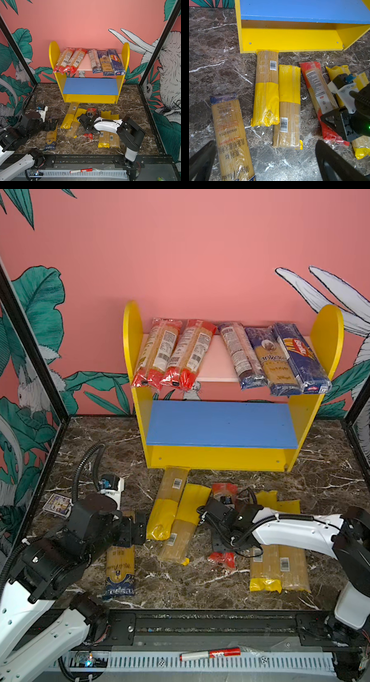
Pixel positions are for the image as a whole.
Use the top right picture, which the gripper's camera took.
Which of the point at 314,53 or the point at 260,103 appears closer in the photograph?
the point at 260,103

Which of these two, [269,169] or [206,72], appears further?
[206,72]

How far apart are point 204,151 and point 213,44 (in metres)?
0.407

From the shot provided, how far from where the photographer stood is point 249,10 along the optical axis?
0.265 m

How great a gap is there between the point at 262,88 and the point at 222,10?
16.50 inches

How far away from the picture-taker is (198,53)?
328 millimetres

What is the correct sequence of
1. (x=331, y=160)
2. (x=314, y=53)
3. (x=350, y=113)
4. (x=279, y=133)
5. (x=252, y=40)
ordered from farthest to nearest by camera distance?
1. (x=314, y=53)
2. (x=252, y=40)
3. (x=279, y=133)
4. (x=350, y=113)
5. (x=331, y=160)

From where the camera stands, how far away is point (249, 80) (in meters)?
0.350

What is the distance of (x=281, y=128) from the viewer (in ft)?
0.974

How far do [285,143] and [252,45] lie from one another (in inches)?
13.59

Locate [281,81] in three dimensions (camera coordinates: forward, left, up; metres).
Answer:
(0.357, -0.002, 0.030)

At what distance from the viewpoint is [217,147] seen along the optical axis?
0.241 meters

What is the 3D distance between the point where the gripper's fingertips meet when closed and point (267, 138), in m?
0.226

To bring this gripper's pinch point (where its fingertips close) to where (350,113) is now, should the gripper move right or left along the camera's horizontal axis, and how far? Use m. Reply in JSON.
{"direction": "right", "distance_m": 0.175}

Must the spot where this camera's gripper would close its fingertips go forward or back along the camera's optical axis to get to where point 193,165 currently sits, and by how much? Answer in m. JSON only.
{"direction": "back", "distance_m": 0.036}

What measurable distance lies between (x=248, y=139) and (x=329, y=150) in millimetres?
255

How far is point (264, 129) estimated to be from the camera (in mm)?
309

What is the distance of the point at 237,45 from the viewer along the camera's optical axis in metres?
0.387

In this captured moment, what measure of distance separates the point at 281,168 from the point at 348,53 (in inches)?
22.16

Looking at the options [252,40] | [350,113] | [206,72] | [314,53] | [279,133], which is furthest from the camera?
[314,53]

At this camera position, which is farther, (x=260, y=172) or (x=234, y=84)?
(x=234, y=84)

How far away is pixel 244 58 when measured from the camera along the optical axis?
0.374m

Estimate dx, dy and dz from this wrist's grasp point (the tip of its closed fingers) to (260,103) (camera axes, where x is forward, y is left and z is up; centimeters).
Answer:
(20.8, 4.6, 1.2)

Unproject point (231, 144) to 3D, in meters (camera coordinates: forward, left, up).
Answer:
(0.244, 0.122, -0.127)

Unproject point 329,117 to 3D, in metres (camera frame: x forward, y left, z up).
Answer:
(0.332, -0.146, -0.076)

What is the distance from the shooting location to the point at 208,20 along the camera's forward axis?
39.0 centimetres

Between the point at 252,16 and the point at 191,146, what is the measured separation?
1.199 feet
